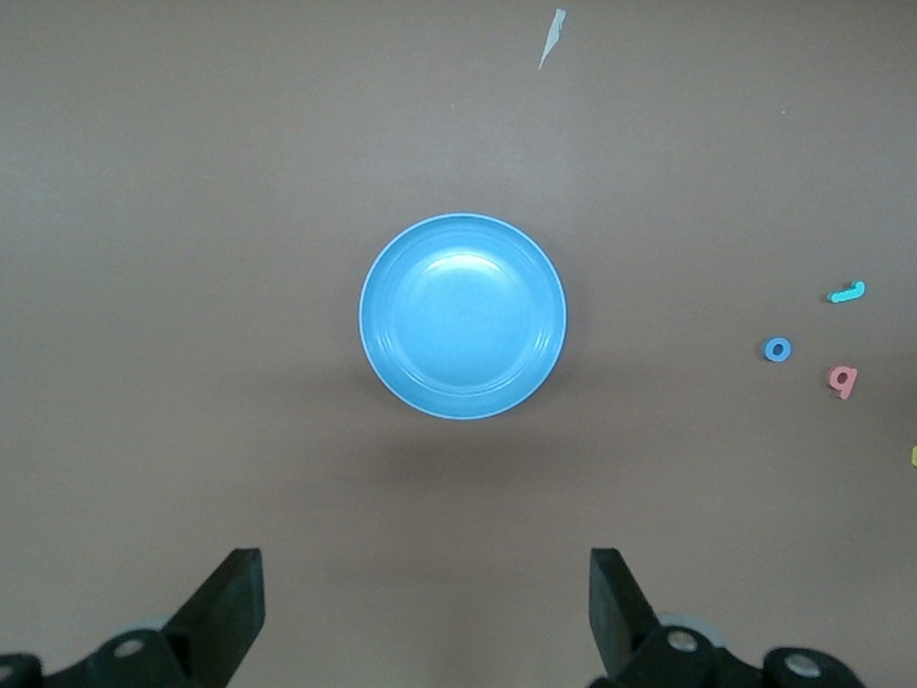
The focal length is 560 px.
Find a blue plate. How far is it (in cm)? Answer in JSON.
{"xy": [463, 307], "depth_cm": 54.6}
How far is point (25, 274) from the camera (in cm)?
55.7
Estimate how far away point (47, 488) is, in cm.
59.4
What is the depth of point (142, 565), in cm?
60.7
